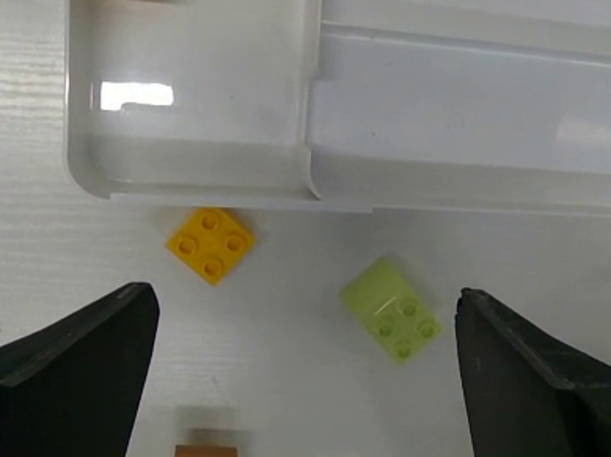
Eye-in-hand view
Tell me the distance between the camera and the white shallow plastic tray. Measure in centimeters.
approx. 31.9 centimeters
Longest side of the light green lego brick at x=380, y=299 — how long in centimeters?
approx. 5.0 centimeters
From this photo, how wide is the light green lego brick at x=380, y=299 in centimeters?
approx. 3.2 centimeters
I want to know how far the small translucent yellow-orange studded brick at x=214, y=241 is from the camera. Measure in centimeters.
approx. 29.7 centimeters
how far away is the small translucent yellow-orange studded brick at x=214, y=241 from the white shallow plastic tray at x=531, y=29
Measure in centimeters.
approx. 19.6 centimeters
